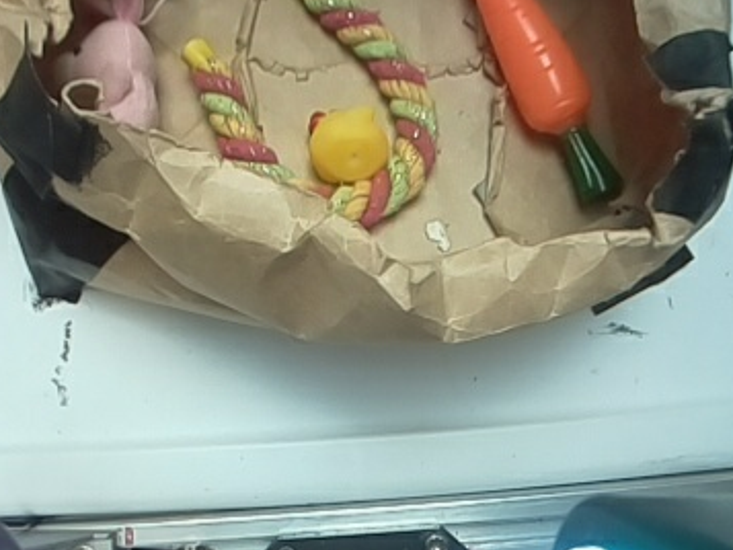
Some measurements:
Q1. Order pixel x=9, y=50 and the carrot at x=530, y=48 by distance to the camera: which is closest?
A1. pixel x=9, y=50

Q2. How much distance separates the camera from pixel x=460, y=17 (centimetres)? Digits only.
A2. 31.7

Q3. How do pixel x=672, y=62 and pixel x=196, y=68 compare, which is closer to the camera?
A3. pixel x=672, y=62

Q4. How far does the camera sit from pixel x=627, y=319 (centimetres)? Digits only.
A4. 30.8

Q5. Find the real distance, not the image one, between pixel x=627, y=52 and pixel x=672, y=62. Answer in centimetres. Digits only.
A5. 9.3

Q6. What's the 3D distance pixel x=627, y=319 to the carrot at x=530, y=48 (centimetres)? Digits only.
A6. 12.3

Q7. what is distance of pixel x=627, y=52 to the camera
Answer in centimetres. Digits only.
A7. 30.0

Q8. Please tell me the depth of pixel x=674, y=477 as seen from the camera. Answer in centimetres. Digits only.
A8. 30.2

